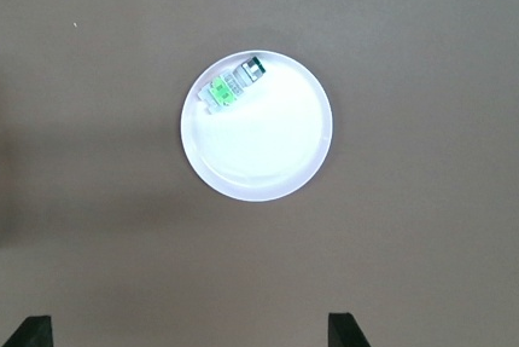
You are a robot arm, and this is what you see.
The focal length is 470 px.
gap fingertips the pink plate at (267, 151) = 43.3 cm
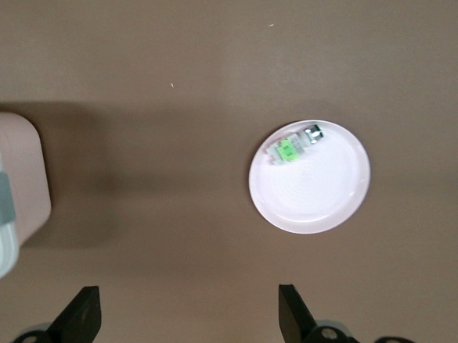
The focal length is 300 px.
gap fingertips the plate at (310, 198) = 37.5 cm
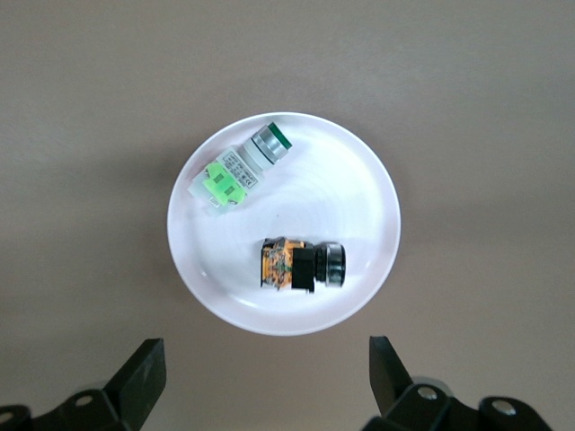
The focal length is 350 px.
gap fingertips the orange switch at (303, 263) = 11.7 cm
